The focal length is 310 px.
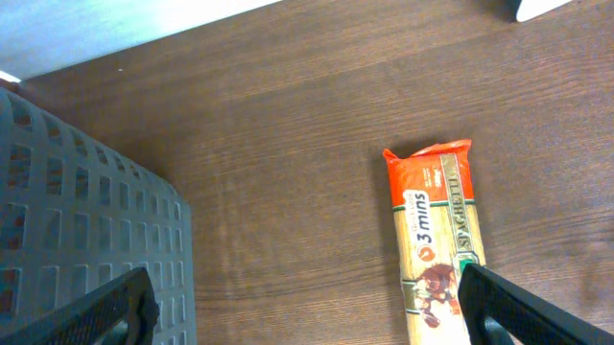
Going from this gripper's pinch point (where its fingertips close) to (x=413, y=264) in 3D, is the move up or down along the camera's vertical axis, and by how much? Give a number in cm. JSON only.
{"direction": "down", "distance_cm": 5.8}

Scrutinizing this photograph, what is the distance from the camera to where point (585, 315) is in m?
0.302

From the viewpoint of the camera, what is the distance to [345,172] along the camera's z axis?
386 mm

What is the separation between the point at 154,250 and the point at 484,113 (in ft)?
1.296

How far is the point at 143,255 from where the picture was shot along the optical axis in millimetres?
282

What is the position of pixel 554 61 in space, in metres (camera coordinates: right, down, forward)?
(0.296, -0.133, 0.368)

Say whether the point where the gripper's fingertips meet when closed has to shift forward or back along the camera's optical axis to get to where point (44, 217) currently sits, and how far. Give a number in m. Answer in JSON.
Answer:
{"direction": "forward", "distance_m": 0.093}

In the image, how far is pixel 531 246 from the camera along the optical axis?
0.325m

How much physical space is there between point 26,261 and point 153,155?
0.293 m

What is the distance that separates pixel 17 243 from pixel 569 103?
50.9cm

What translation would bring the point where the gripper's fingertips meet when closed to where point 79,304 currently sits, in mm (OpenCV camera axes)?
(-50, -4, -26)

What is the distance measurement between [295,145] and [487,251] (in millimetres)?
253

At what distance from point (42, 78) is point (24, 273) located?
0.524 m

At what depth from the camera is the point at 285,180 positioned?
1.309ft

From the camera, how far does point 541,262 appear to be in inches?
12.61

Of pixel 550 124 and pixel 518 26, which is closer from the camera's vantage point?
pixel 550 124

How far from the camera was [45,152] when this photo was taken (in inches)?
7.66

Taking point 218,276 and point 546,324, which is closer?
point 546,324

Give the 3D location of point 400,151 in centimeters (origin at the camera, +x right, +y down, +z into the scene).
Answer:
(11.3, -2.6, 37.9)

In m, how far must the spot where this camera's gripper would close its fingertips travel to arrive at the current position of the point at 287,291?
0.290

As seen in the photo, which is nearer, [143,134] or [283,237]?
[283,237]

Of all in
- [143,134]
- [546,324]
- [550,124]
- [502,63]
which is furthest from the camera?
[143,134]

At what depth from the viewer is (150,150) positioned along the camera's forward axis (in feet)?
1.483

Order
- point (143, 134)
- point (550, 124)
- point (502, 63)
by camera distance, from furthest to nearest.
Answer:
1. point (143, 134)
2. point (502, 63)
3. point (550, 124)

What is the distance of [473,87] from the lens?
1.247 ft

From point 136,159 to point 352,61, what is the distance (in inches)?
13.33

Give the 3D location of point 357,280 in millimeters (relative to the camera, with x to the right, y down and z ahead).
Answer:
(56, 121, 352)
